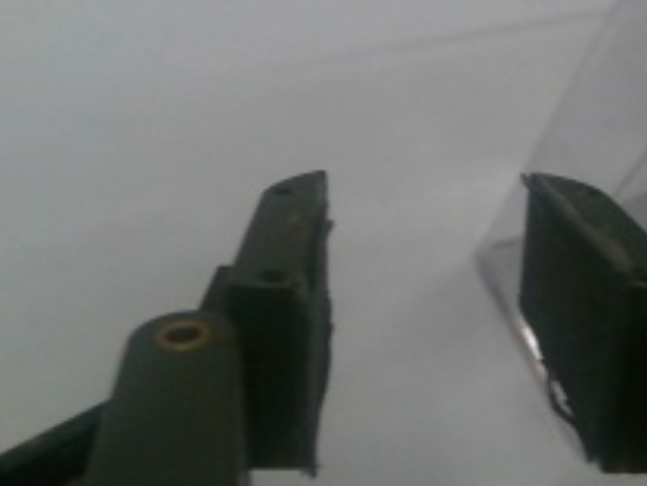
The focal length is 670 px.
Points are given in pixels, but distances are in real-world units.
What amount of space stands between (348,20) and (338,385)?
123 mm

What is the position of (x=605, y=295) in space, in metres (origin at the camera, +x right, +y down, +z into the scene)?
(0.034, 0.006, 0.079)

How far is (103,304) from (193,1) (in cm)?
10.8

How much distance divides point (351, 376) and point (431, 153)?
7.2 centimetres

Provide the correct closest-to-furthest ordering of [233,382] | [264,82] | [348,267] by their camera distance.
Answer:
[233,382] < [348,267] < [264,82]

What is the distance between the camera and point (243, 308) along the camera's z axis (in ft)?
0.260

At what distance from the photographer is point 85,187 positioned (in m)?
0.171

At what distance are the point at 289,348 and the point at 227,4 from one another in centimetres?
16.1

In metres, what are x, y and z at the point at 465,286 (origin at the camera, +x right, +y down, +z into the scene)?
(0.036, 0.011, 0.168)

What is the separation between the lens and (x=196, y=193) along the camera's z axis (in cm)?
17.3

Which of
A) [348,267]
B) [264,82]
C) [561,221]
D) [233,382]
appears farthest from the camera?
[264,82]

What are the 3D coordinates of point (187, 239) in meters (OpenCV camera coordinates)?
(-0.033, -0.001, 0.166)

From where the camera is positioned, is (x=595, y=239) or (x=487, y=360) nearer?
(x=595, y=239)

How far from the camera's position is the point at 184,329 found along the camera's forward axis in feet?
0.252

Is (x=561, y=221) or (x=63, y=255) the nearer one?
(x=561, y=221)

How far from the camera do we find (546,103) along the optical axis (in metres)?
0.206

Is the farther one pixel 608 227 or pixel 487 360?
pixel 487 360

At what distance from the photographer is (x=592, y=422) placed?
0.083m

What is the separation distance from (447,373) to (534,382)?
21 millimetres

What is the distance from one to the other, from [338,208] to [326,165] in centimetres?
1.4

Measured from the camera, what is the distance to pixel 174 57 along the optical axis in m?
0.198

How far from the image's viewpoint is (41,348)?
0.148 meters

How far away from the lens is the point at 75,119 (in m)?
0.182
